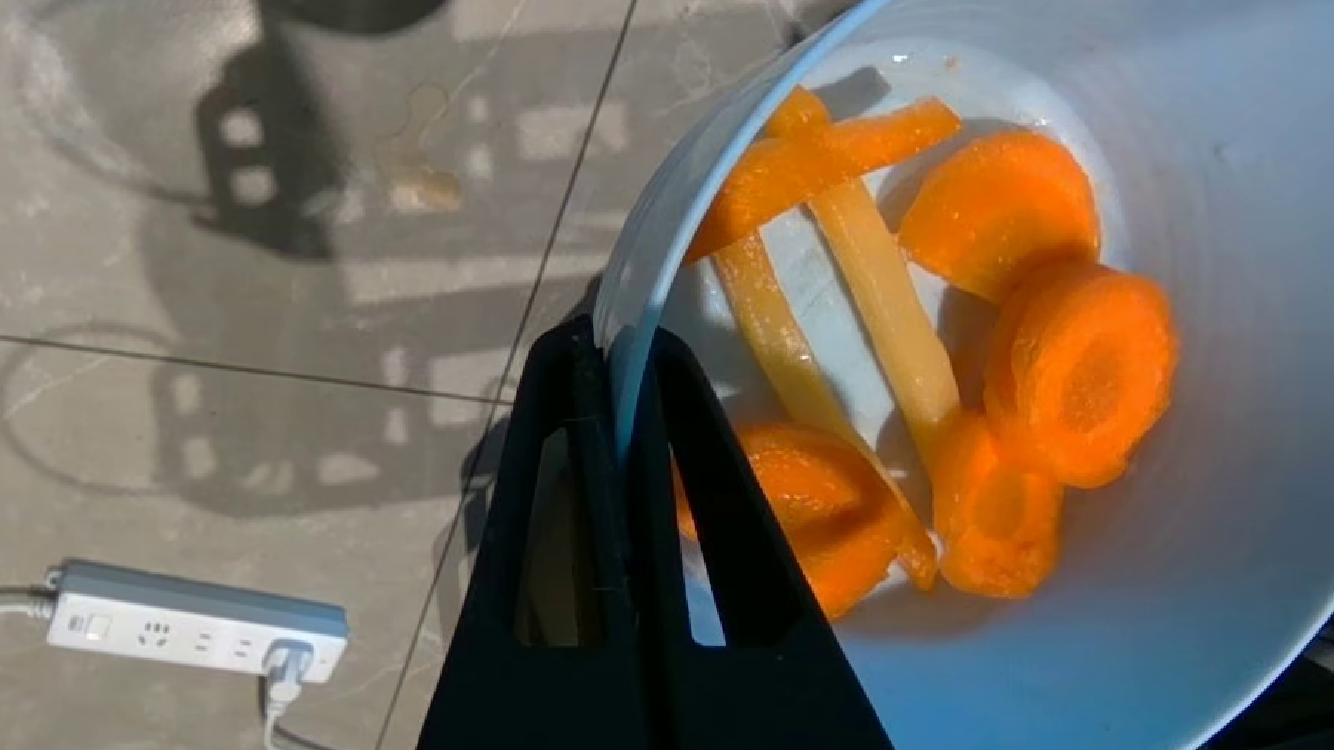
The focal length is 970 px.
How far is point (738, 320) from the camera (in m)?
0.142
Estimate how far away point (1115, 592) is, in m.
0.155
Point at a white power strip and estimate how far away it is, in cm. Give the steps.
Position in the image: (140, 614)
Opposite edges: (57, 601), (346, 644)
Size in pixels = sqrt((346 - 57)**2 + (644 - 601)**2) = 292 px
Real size ~ 20.6 cm
Depth = focal length * real size / size in pixels = 970 * 20.6 / 292 = 68.4 cm
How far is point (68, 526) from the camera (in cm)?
65.7
